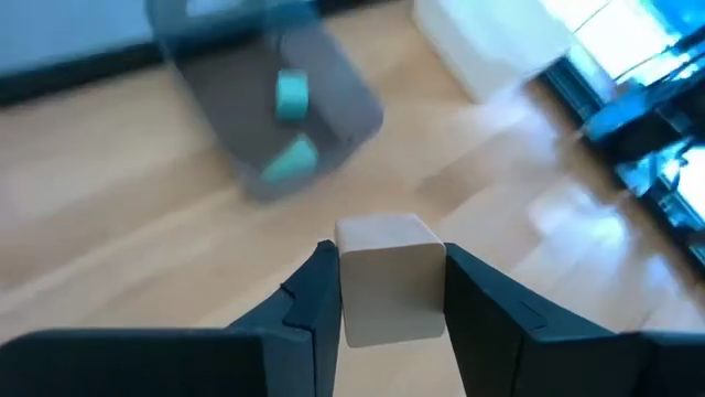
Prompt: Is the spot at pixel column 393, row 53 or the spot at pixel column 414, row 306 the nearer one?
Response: the spot at pixel column 414, row 306

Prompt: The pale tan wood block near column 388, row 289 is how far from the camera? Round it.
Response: around 0.10 meters

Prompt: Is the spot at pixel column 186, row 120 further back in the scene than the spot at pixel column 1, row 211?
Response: yes

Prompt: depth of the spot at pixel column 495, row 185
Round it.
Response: around 0.44 meters

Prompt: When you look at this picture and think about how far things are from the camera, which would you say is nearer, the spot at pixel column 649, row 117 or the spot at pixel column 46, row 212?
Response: the spot at pixel column 46, row 212

